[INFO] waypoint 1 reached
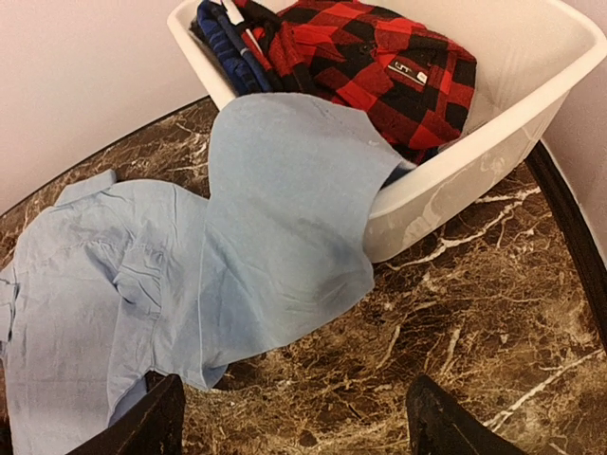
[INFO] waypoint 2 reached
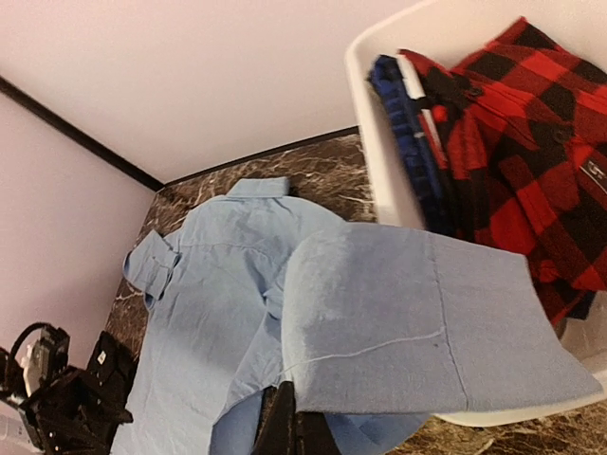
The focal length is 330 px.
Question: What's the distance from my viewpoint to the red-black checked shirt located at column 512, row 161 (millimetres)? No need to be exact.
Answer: 201

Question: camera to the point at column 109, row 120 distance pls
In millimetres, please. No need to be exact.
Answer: 689

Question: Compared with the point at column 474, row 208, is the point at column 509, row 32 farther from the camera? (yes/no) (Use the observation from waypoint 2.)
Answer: Yes.

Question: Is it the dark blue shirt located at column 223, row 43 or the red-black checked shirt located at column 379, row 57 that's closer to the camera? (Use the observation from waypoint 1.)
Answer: dark blue shirt

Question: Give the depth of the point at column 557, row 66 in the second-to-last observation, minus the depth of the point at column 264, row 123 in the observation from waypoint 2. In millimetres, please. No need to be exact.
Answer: -395

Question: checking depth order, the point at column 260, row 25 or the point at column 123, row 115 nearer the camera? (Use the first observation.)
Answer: point at column 260, row 25

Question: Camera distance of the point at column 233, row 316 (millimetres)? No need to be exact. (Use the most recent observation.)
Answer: 465

